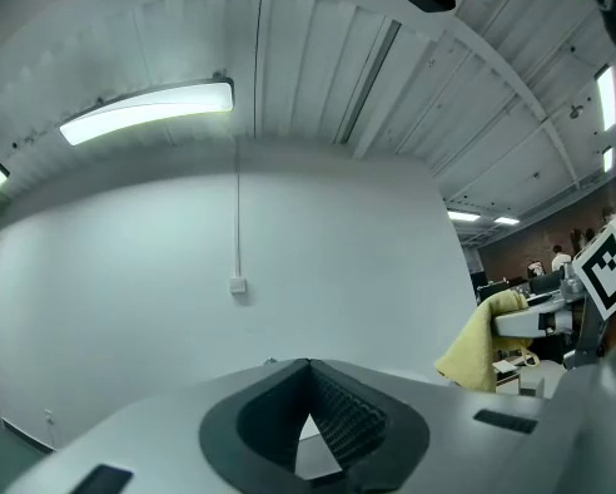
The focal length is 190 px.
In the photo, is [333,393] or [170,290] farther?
[170,290]

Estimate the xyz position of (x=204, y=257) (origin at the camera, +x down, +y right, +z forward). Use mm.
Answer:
(54, -607, 1037)

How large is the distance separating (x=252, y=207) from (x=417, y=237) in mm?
1294

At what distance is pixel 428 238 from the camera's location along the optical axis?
1.46m

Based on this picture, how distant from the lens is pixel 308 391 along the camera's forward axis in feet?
0.29

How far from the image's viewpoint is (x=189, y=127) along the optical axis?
1252 millimetres

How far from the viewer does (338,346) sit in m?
0.99

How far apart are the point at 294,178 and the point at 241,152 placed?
49.2 centimetres

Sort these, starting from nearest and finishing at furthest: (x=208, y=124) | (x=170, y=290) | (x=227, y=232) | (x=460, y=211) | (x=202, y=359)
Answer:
(x=202, y=359) < (x=170, y=290) < (x=227, y=232) < (x=208, y=124) < (x=460, y=211)

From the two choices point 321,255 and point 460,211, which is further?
point 460,211

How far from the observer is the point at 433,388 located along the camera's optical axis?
0.06 meters

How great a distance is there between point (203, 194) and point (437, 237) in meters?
1.90

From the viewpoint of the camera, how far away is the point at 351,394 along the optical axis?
6.5 centimetres

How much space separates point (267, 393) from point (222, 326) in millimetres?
1023

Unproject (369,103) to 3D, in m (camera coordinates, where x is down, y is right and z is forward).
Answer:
(-1.162, 0.482, 1.303)

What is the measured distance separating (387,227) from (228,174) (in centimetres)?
124.4

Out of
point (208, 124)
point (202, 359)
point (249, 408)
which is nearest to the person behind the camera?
point (249, 408)

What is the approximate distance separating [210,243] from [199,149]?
2.809 feet

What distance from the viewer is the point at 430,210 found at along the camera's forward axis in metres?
1.61

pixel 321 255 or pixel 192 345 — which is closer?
pixel 192 345

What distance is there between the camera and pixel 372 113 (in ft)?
4.55

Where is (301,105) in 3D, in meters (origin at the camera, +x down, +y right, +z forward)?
(-1.104, -0.058, 1.317)

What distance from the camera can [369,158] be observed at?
5.531ft
